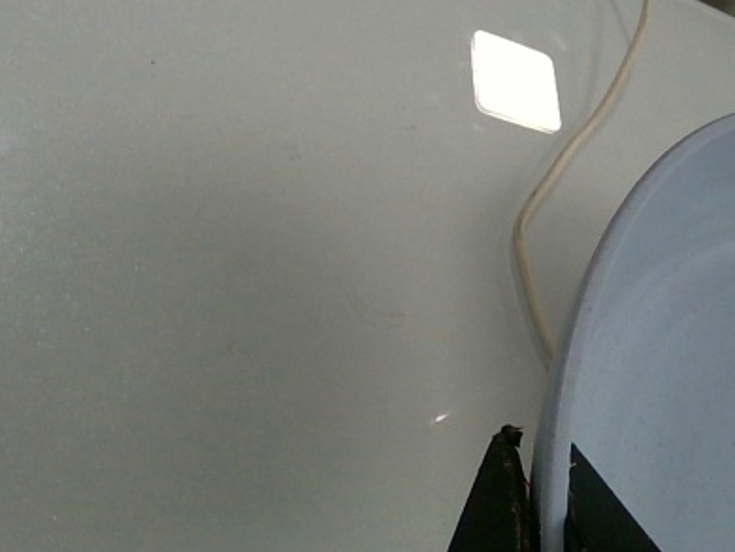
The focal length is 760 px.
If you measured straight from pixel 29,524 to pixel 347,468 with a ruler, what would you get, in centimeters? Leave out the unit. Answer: 13.6
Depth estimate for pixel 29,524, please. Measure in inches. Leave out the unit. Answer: 11.9
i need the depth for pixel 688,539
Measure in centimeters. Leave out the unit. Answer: 11.8
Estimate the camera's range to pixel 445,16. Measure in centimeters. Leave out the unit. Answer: 54.4
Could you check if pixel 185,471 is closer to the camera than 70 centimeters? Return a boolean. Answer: true
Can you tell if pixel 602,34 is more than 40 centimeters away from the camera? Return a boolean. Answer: true
